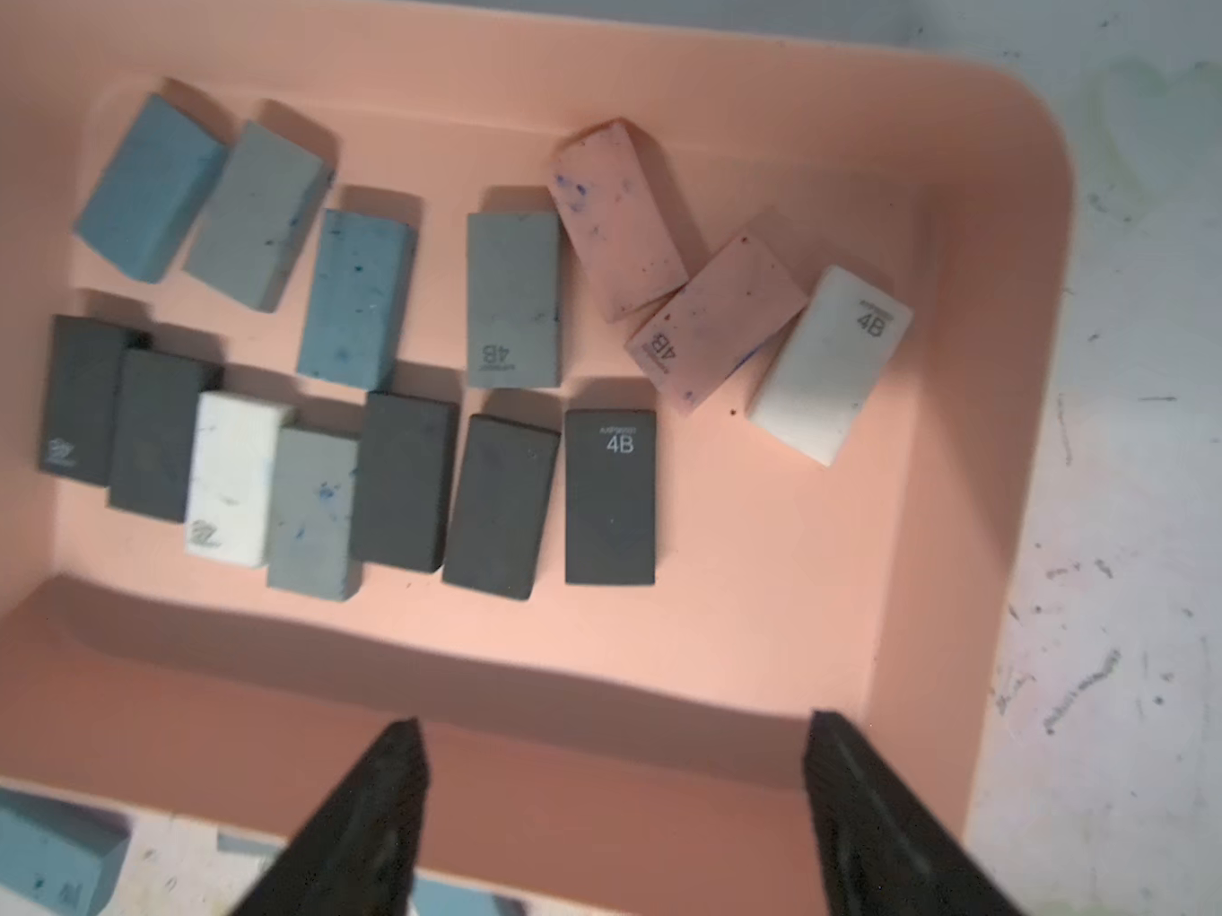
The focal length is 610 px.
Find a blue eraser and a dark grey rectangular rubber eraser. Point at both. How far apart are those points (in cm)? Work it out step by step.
Blue eraser: at (158, 178), depth ≈ 17.2 cm
Dark grey rectangular rubber eraser: at (613, 439), depth ≈ 16.4 cm
Gap across the image ≈ 14.7 cm
Depth gap = 17.2 − 16.4 = 0.8 cm
Straight-line distance = √(gap across the image² + depth gap²) = √(14.7² + 0.8²) = 14.7 cm
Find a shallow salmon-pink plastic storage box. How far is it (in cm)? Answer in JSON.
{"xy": [92, 663], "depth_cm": 18.9}
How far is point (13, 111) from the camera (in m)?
0.17
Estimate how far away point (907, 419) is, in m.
0.17
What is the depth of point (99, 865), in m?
0.19
